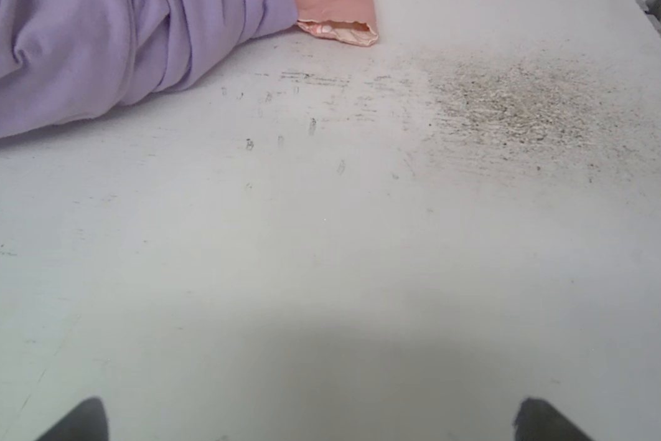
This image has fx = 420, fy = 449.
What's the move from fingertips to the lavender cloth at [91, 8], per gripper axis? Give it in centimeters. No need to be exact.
Left: 10 centimetres / up: 7 centimetres / forward: 15 centimetres
